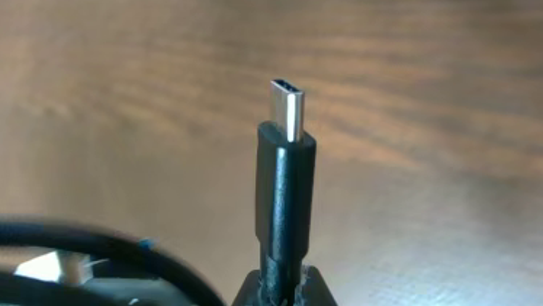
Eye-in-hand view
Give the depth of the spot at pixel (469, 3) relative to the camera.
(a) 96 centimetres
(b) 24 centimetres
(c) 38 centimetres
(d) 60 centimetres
b
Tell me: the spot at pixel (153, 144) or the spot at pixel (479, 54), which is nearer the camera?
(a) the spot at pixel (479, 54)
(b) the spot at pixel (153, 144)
a
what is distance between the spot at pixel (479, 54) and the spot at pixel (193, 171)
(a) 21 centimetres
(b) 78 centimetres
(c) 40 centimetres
a
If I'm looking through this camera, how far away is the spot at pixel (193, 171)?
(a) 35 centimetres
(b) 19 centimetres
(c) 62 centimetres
a
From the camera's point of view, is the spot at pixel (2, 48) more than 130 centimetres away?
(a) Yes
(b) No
b
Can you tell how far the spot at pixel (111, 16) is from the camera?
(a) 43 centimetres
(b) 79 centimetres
a
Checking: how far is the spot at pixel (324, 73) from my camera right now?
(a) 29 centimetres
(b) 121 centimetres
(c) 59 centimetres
a
